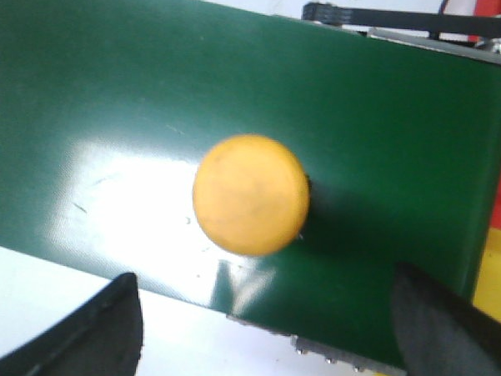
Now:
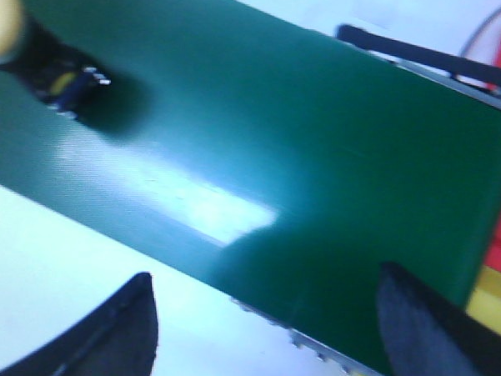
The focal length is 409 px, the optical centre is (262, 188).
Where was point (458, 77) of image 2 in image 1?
[436, 35]
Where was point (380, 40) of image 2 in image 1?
[348, 11]
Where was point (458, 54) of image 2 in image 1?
[435, 11]
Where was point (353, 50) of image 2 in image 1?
[319, 28]
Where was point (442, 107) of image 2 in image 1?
[423, 71]
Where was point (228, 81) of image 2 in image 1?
[195, 83]
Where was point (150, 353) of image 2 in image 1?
on the gripper
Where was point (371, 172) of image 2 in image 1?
[360, 152]
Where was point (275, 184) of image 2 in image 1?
hidden
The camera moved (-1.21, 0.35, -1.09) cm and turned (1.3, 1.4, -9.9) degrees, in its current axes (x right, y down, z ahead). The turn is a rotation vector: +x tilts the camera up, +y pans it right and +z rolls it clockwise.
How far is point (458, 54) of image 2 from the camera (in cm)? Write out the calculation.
Match in image 1: (435, 11)
Lens distortion: small
With the camera's turn undone = (435, 11) rotated by (-1.3, -1.4, 9.9) degrees = (448, 54)
Parallax in x = 448 - 458 = -10 px
Pixels from centre = 448 - 262 = 186 px
Depth = (focal length * move right - pixels from centre * move ahead) / parallax = (409 * (-1.21) - 186 * (-1.09)) / (-10) = (-494.89 - (-202.74)) / (-10) = -292.15 / (-10) = 29.2 cm
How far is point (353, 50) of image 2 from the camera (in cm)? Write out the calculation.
Match in image 1: (319, 28)
Lens distortion: small
With the camera's turn undone = (319, 28) rotated by (-1.3, -1.4, 9.9) degrees = (334, 50)
Parallax in x = 334 - 353 = -19 px
Pixels from centre = 334 - 262 = 72 px
Depth = (focal length * move right - pixels from centre * move ahead) / parallax = (409 * (-1.21) - 72 * (-1.09)) / (-19) = (-494.89 - (-78.48)) / (-19) = -416.41 / (-19) = 21.9 cm
